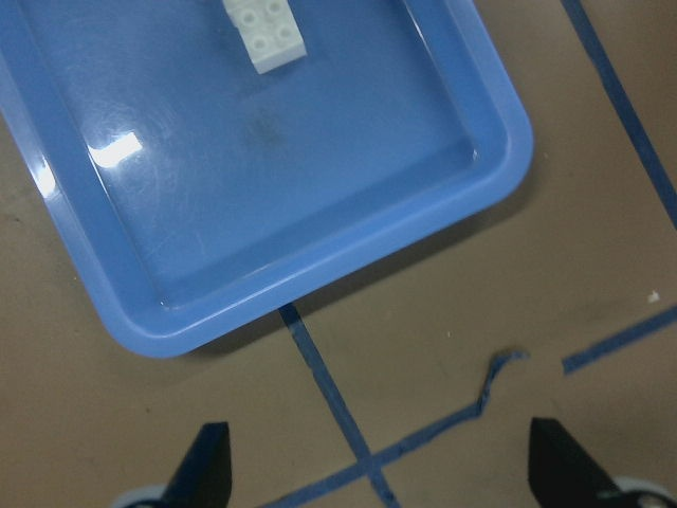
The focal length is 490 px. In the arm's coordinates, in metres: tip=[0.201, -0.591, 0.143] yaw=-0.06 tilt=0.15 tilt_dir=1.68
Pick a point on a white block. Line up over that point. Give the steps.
White block: pixel (267, 25)
Going straight down, the gripper lands at: (367, 354)
Error right in the image ≈ -0.054 m
Error up in the image ≈ 0.193 m
Image right, in the arm's axes = (cos(yaw), sin(yaw)) = (cos(-0.06), sin(-0.06)) = (0.998, -0.060)
Image up, in the arm's axes = (-sin(yaw), cos(yaw)) = (0.060, 0.998)
Move = error right * image right + error up * image up = -0.054 * (0.998, -0.060) + 0.193 * (0.060, 0.998) = (-0.042, 0.196) m
Goal = tip + move = (0.201, -0.591) + (-0.042, 0.196) = (0.159, -0.395) m
Distance to move = sqrt((-0.042)^2 + 0.196^2) = 0.200 m
Lined up to begin with (within 0.02 m)? 0.200 >= 0.02, so no
